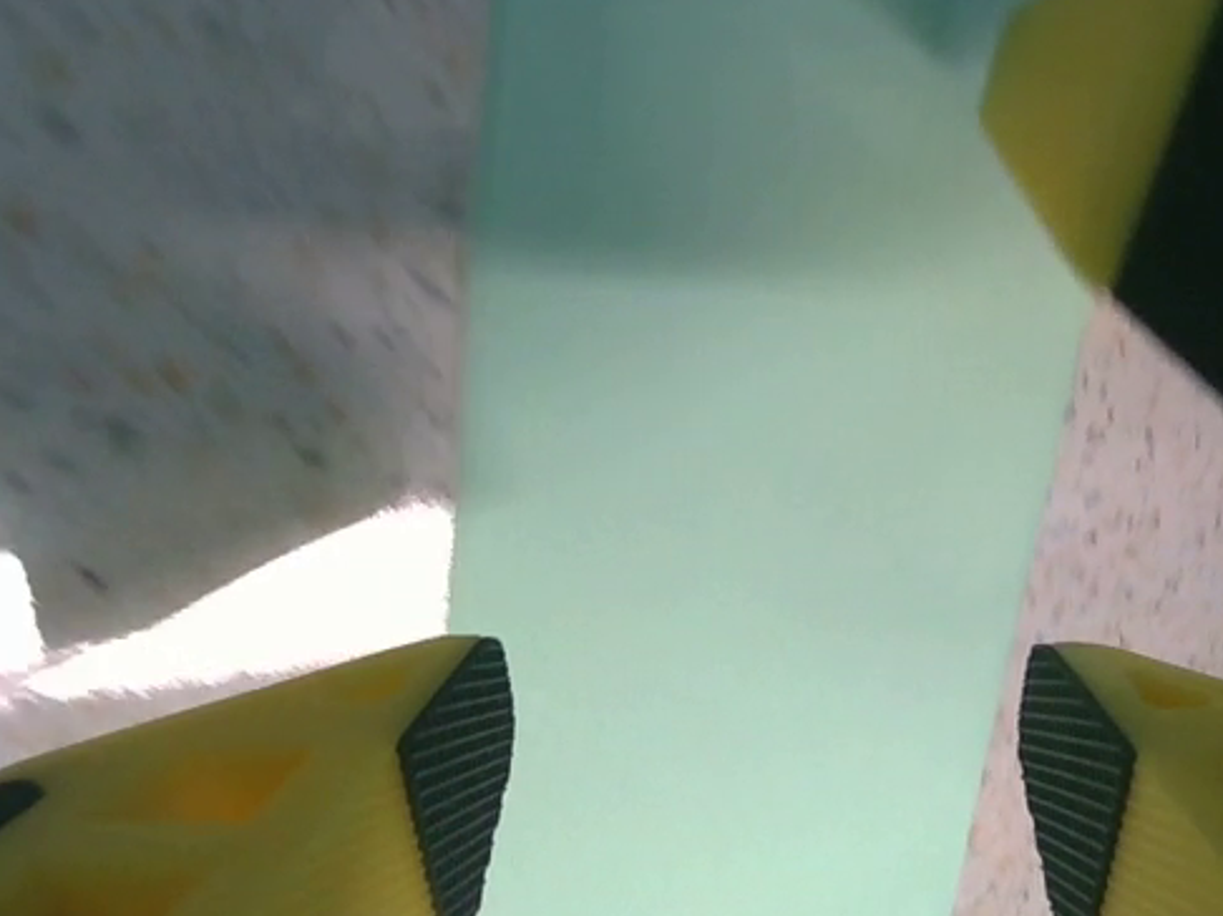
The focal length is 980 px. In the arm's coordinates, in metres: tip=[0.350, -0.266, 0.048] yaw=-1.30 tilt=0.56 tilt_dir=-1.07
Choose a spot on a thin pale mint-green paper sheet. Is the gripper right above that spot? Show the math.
Thin pale mint-green paper sheet: at (778, 325)
Going straight down, the gripper lands at: (615, 513)
Error right in the image: about 0.024 m
Error up in the image: about 0.021 m
Image right, in the arm's axes = (cos(yaw), sin(yaw)) = (cos(-1.30), sin(-1.30)) = (0.267, -0.964)
Image up, in the arm's axes = (-sin(yaw), cos(yaw)) = (0.964, 0.267)
Move = error right * image right + error up * image up = 0.024 * (0.267, -0.964) + 0.021 * (0.964, 0.267) = (0.027, -0.018) m
Goal = tip + move = (0.350, -0.266) + (0.027, -0.018) = (0.377, -0.284) m
Length of the move = sqrt(0.027^2 + (-0.018)^2) = 0.032 m
Lined up (within 0.02 m)? 0.032 >= 0.02, so no
